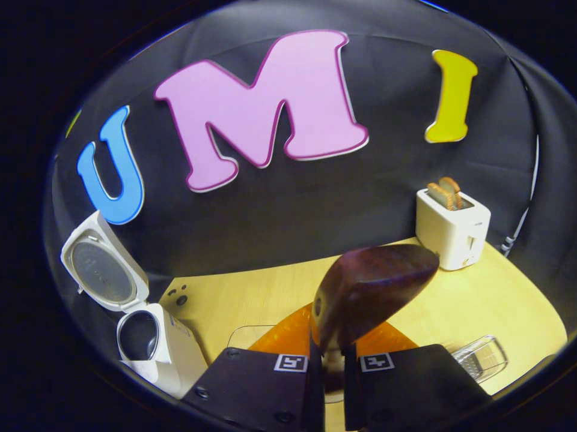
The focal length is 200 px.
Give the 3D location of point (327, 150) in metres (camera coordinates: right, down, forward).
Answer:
(0.067, -0.136, 0.333)

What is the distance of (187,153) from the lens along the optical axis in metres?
0.318

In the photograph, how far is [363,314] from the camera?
0.050m

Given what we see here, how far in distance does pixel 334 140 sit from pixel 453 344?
0.489 metres

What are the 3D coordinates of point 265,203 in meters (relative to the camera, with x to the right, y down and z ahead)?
(-0.049, -0.031, 0.417)

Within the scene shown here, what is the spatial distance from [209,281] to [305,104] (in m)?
0.652

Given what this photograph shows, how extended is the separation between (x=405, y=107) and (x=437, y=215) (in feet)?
0.899

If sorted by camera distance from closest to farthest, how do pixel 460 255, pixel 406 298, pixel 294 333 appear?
pixel 406 298 → pixel 294 333 → pixel 460 255

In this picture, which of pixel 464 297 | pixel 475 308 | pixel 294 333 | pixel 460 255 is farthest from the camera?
pixel 460 255

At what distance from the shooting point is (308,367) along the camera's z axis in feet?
0.185

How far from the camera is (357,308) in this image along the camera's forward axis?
4.9 cm

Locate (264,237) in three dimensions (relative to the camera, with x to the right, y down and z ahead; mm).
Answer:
(-63, 61, 492)

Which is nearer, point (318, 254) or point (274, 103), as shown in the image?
point (274, 103)

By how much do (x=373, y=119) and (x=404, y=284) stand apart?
0.357 metres

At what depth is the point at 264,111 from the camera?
28.0cm

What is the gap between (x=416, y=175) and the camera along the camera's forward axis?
388 millimetres

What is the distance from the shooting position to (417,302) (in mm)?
304

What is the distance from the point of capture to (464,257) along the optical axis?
0.955 feet

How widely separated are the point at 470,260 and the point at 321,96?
1.654 feet

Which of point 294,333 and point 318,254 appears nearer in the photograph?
point 294,333

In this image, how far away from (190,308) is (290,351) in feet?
1.953

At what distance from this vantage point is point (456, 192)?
327 millimetres

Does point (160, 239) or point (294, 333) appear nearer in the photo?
point (294, 333)
